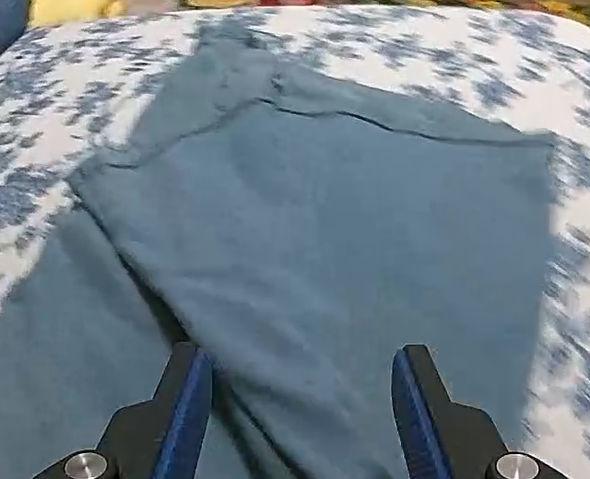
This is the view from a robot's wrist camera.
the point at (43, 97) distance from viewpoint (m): 0.39
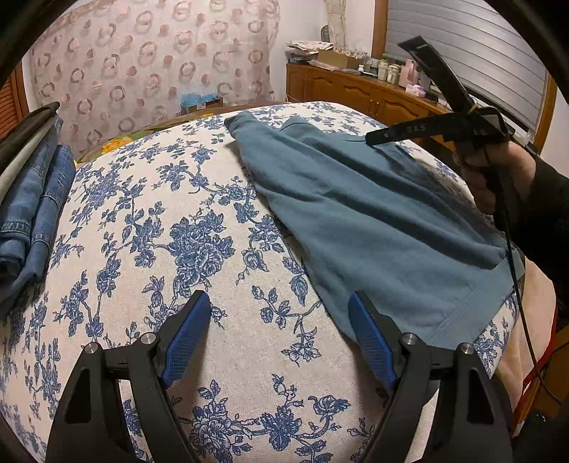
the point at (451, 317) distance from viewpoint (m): 0.11
